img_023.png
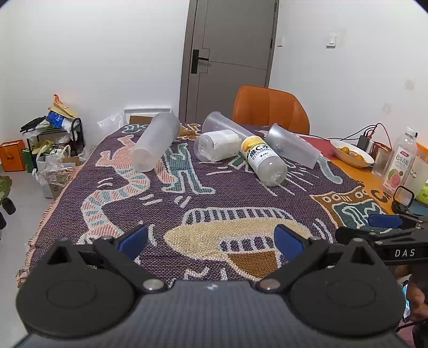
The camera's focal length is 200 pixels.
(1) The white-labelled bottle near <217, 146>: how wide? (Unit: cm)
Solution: 6.7
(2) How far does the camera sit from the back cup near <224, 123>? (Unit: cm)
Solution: 52.1
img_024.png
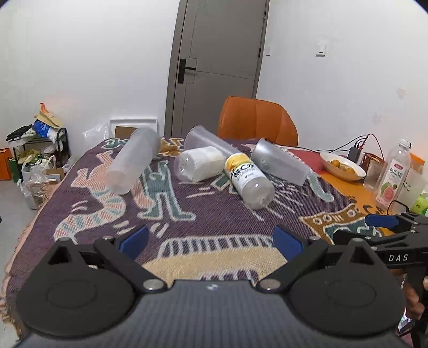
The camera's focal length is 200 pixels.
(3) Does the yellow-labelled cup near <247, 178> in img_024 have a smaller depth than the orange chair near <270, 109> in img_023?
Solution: yes
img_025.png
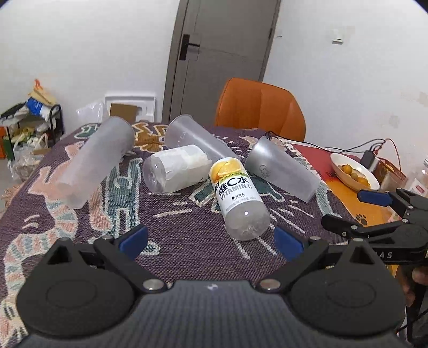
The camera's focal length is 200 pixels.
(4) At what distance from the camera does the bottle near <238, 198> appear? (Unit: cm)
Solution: 25.9
